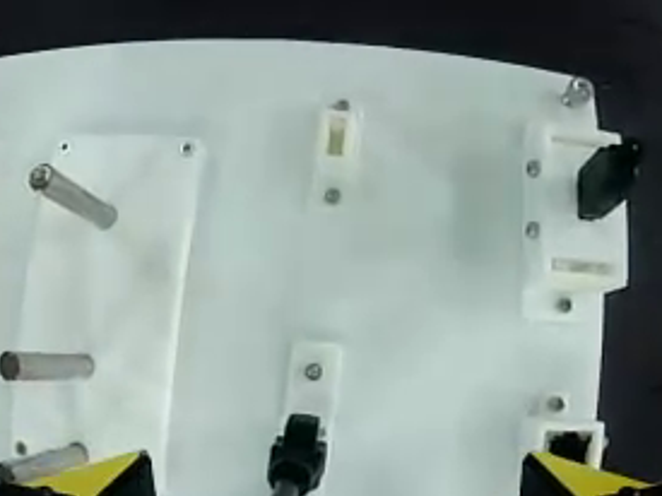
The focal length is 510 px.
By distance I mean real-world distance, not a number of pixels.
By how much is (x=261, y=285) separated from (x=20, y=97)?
13.7cm

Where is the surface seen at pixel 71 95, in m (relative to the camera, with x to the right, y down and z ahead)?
(-0.105, -0.063, 0.180)

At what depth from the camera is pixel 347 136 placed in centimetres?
15.4

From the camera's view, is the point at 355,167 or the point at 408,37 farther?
the point at 408,37

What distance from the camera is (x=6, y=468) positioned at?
0.103 m

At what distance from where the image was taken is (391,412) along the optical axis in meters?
0.150

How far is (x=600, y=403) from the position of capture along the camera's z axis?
155 millimetres

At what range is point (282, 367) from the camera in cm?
15.4

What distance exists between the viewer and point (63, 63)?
7.26 inches

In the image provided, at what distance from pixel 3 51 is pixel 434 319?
0.230 metres

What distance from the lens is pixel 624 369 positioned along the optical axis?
6.17 inches

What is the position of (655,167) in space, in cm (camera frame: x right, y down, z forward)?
(12.9, -3.5, 17.2)

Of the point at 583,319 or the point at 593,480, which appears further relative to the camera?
the point at 583,319

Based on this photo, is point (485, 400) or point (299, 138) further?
point (299, 138)

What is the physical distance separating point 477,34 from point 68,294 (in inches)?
7.11

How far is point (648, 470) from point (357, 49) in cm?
19.0

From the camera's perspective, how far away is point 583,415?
14.6cm

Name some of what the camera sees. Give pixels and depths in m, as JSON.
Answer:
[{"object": "white socket board", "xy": [412, 275], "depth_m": 0.159}, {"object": "black connector", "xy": [603, 176], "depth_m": 0.120}, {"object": "small black round-bodied plug", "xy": [294, 470], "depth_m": 0.106}]
